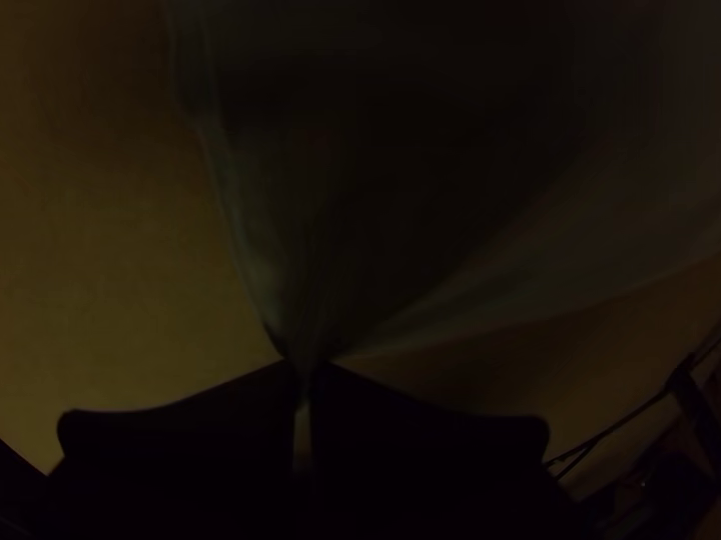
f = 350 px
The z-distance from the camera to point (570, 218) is 0.090 meters.
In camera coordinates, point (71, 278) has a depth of 0.082 meters.
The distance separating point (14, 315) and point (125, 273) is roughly 0.067 meters.
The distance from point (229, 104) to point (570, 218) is 0.095 meters.
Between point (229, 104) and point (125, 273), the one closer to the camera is point (229, 104).
